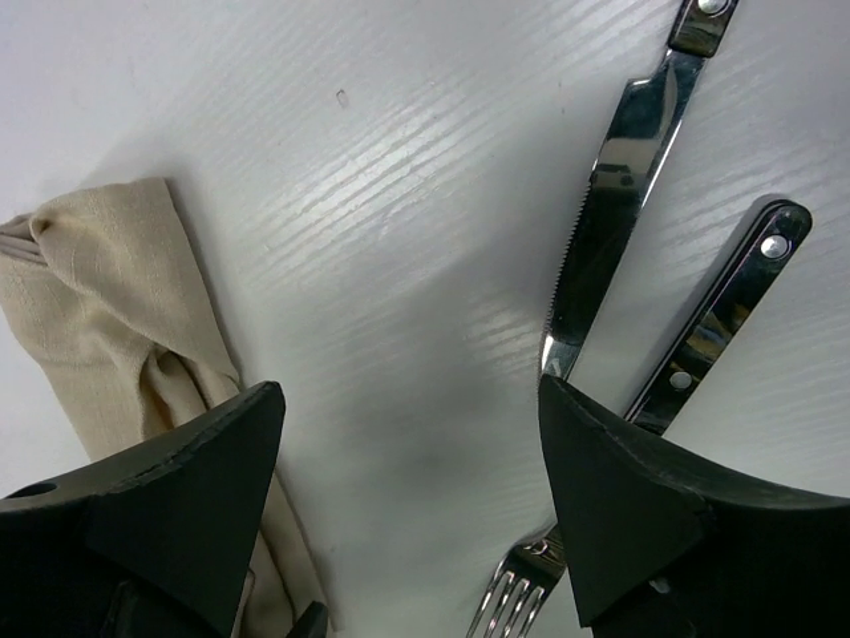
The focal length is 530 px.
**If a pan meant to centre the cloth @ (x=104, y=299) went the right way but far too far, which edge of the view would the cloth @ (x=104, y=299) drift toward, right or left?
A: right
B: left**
A

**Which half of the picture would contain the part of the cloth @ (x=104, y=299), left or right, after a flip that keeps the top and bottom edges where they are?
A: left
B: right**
B

